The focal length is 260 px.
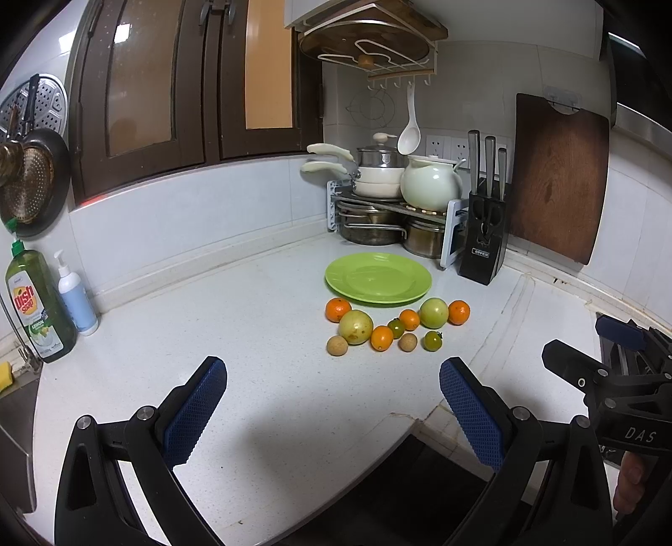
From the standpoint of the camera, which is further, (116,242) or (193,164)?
(193,164)

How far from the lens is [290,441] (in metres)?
0.238

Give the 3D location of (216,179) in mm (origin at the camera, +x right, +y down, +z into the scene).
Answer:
(-283, -253, 543)

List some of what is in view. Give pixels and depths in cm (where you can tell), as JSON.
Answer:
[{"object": "black knife block", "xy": [483, 240], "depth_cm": 49.8}, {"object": "green dish soap bottle", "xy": [38, 302]}, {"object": "green plate", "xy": [378, 279], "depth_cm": 54.4}, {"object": "large green fruit", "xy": [434, 313], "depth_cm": 38.5}, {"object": "large yellow-green fruit", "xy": [355, 327], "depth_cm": 35.4}, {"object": "white pump bottle", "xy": [76, 300]}]

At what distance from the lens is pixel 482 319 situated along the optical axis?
41.3 cm

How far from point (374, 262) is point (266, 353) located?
0.348 metres

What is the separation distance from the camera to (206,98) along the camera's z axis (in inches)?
18.82

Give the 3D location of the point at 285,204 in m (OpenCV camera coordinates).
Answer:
(-0.135, -0.230, 0.706)

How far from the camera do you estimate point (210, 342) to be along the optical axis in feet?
1.228

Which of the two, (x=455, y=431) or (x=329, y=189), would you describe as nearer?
(x=455, y=431)

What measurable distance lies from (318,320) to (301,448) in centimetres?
22.7

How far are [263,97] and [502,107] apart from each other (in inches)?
26.35

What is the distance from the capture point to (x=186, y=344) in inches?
14.39

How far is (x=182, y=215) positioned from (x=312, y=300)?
0.371m

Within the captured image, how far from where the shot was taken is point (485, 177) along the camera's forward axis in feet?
1.456

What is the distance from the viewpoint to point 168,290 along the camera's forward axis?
0.515 metres

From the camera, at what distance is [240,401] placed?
11.06 inches
